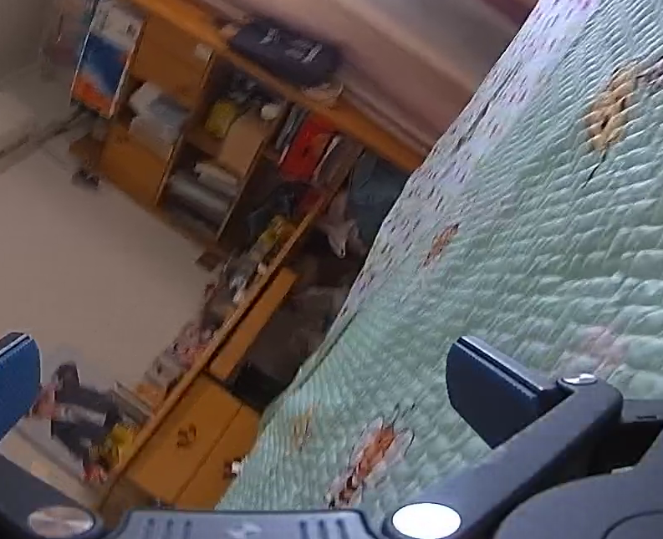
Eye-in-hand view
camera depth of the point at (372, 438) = 1.8 feet.
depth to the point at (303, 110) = 8.2 feet.
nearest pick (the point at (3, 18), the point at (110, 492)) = The point at (110, 492).
